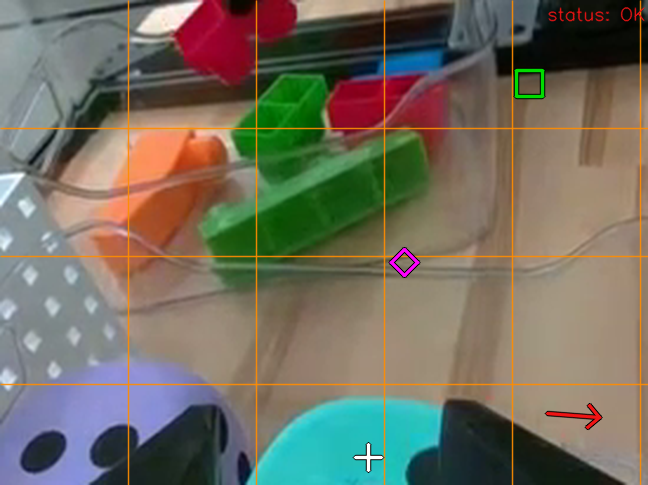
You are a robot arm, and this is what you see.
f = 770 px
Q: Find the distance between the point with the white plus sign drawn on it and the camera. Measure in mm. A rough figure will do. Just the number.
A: 216
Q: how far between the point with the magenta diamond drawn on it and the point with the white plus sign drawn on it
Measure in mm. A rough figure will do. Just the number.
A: 188
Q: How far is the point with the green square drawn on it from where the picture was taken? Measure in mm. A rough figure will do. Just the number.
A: 484
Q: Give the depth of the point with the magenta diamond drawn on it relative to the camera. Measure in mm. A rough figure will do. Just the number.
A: 395
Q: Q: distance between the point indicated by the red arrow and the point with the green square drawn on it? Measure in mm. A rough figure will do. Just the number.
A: 247
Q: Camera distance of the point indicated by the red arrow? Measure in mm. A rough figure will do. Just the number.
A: 301
